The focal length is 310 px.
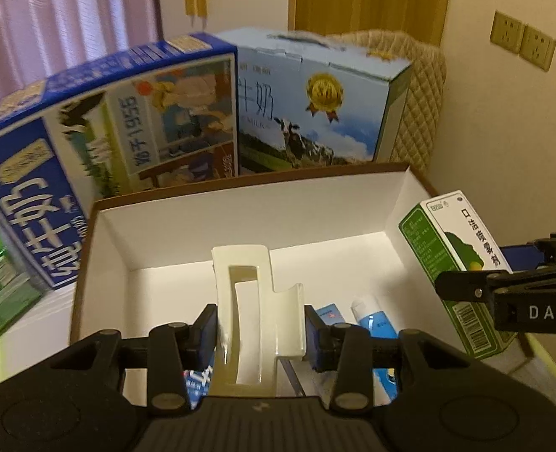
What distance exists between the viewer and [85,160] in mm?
249

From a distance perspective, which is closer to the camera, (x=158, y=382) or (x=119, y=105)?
(x=158, y=382)

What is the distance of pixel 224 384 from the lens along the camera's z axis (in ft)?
0.412

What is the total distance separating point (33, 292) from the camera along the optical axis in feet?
0.955

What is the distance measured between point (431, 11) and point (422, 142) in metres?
0.353

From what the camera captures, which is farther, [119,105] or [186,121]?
[186,121]

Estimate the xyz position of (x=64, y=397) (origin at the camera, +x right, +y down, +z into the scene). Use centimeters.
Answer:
(-4.7, 3.8, 5.0)

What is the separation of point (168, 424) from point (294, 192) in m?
0.282

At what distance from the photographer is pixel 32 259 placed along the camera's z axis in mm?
272

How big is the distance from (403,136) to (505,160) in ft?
1.010

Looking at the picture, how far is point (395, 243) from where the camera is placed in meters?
0.392

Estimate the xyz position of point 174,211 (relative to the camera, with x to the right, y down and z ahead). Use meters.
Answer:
(-0.102, -0.015, 0.299)

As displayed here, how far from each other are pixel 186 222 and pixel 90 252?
10.6 cm

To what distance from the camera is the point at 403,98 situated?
36.4 cm

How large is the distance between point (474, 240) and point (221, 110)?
0.257 m

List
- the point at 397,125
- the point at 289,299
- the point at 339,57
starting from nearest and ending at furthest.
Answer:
the point at 289,299, the point at 339,57, the point at 397,125

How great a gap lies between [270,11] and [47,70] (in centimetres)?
87.8

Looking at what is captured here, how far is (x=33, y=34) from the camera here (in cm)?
67.2

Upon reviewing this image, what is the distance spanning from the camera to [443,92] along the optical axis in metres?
0.737

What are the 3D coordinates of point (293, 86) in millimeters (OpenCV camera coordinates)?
(20, -165, 349)

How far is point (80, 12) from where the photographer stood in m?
0.721

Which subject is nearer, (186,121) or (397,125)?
(186,121)

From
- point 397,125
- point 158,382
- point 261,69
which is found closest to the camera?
point 158,382
